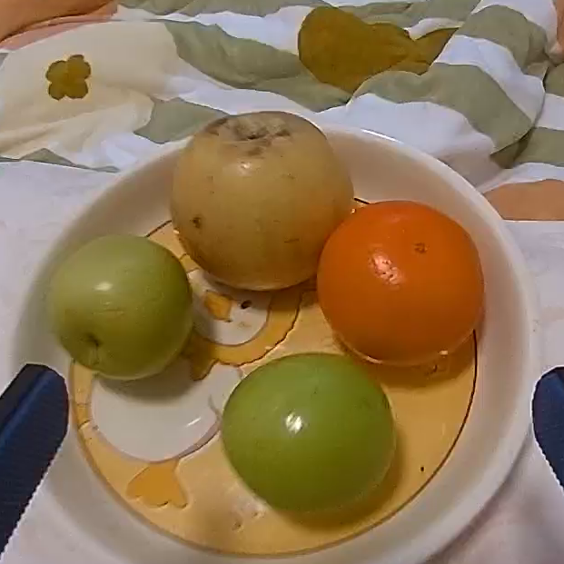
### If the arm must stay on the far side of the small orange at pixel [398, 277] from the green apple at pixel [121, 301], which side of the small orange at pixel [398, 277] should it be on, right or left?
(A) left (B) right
B

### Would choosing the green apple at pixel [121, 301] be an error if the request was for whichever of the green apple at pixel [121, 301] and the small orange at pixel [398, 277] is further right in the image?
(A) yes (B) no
A

